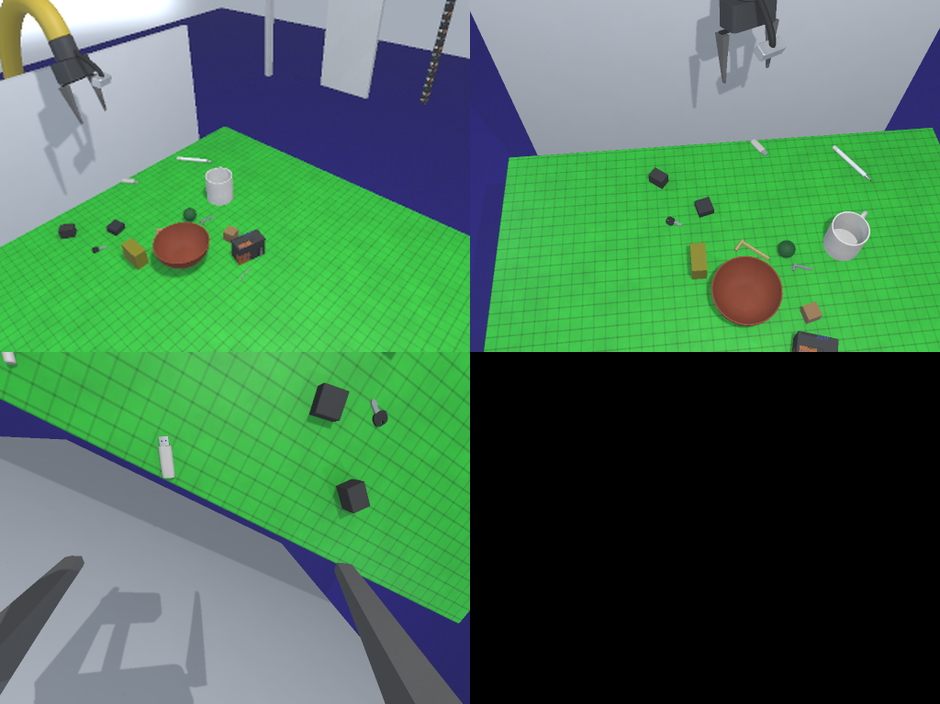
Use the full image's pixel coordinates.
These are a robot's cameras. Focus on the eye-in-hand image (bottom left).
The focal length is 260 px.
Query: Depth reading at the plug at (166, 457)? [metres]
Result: 0.339 m
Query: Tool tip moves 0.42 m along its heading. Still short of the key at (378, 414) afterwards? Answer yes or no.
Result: No
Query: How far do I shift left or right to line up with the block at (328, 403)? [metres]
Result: Right: 0.130 m
